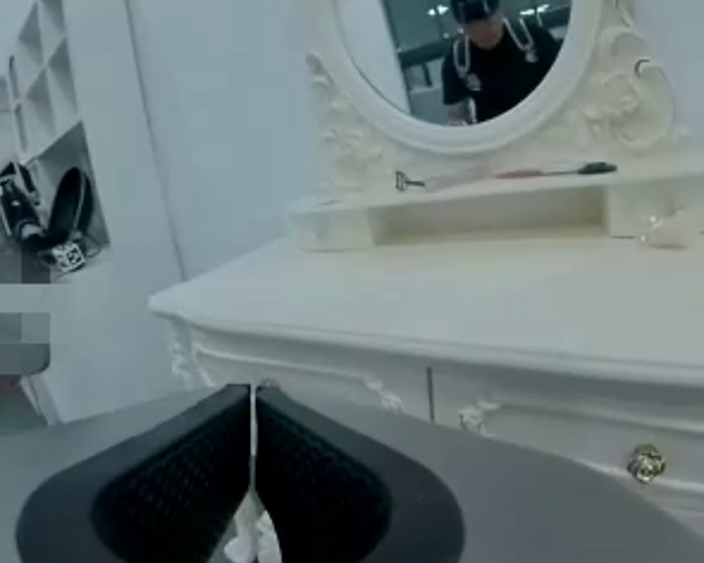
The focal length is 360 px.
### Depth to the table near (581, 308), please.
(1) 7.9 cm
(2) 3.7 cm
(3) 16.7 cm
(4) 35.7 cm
(4)

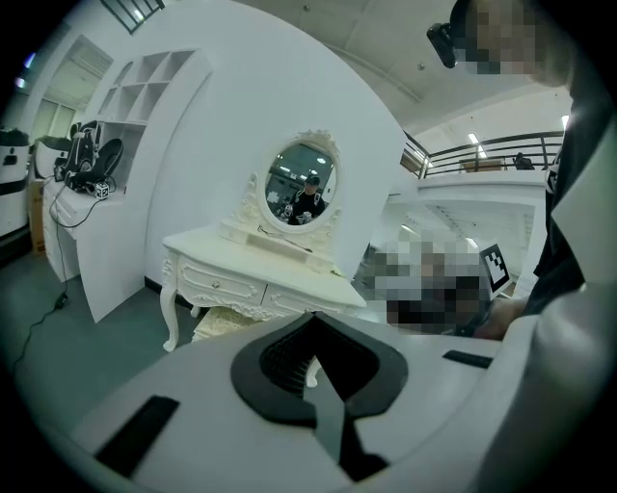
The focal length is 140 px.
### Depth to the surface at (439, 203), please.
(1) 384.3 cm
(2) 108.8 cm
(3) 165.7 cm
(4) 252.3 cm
(4)

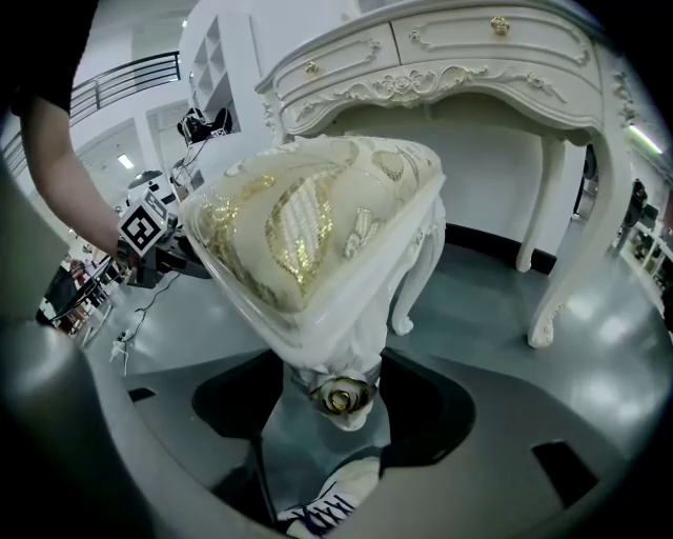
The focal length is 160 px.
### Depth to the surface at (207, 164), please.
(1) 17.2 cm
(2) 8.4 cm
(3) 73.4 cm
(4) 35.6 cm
(3)

